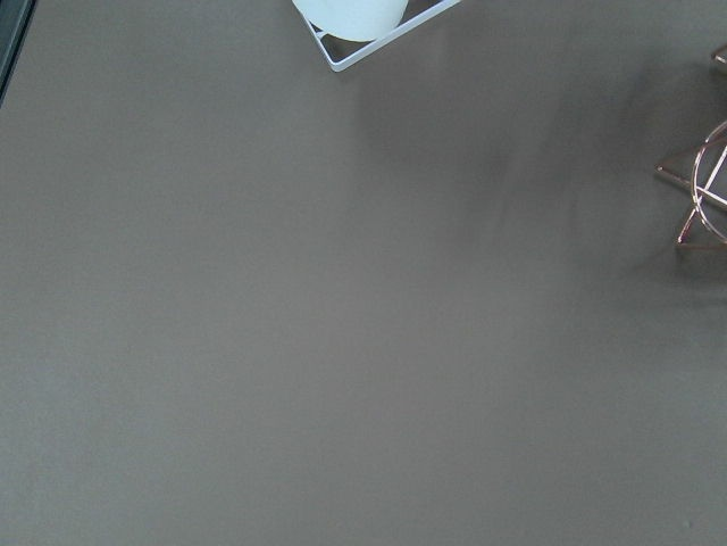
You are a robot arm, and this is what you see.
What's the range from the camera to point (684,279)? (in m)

0.383 metres

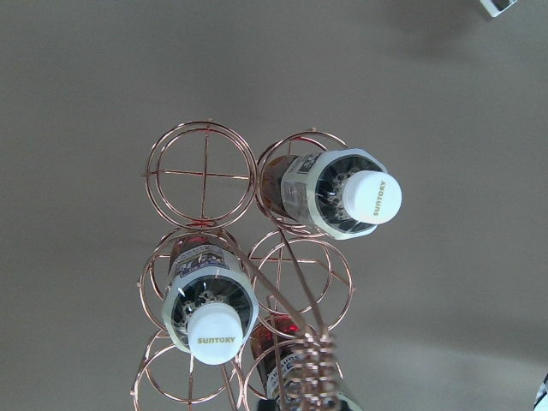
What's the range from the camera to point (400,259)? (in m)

0.560 metres

